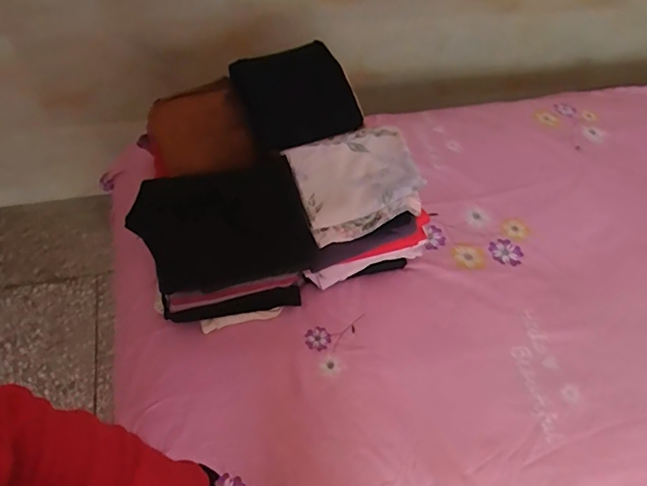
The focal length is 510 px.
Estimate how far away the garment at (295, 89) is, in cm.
99.7
